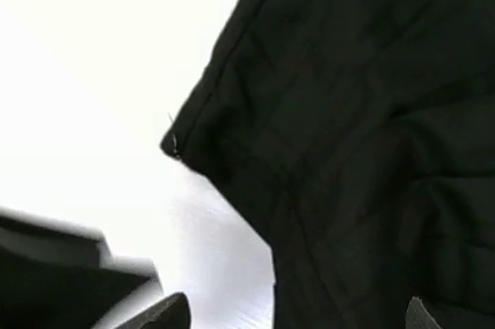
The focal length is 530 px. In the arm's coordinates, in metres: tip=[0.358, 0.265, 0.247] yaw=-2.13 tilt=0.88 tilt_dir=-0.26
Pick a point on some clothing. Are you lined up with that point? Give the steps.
Clothing: pixel (475, 114)
Going straight down, the gripper lands at: (417, 256)
Gap right in the picture ≈ 0.033 m
Gap up in the picture ≈ 0.088 m
Picture right, in the arm's axes = (cos(yaw), sin(yaw)) = (cos(-2.13), sin(-2.13)) = (-0.531, -0.848)
Picture up, in the arm's axes = (-sin(yaw), cos(yaw)) = (0.848, -0.531)
Move = gap right · picture right + gap up · picture up = 0.033 · (-0.531, -0.848) + 0.088 · (0.848, -0.531) = (0.057, -0.075) m
Goal = tip + move = (0.358, 0.265) + (0.057, -0.075) = (0.415, 0.190) m
Distance to move = √(0.057² + (-0.075)²) = 0.094 m
Lined up (within 0.02 m)? 0.094 ≥ 0.02, so no
